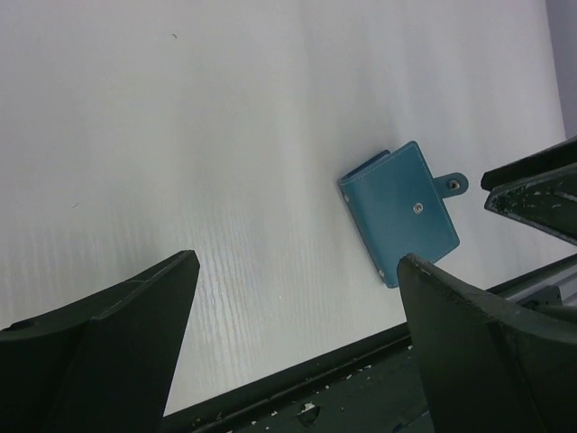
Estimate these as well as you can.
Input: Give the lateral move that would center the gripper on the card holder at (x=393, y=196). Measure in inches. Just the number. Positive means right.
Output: 3.1
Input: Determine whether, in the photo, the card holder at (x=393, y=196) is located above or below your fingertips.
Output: above
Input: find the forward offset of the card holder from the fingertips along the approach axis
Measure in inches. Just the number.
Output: 4.6
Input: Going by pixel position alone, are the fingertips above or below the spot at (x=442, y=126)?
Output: below
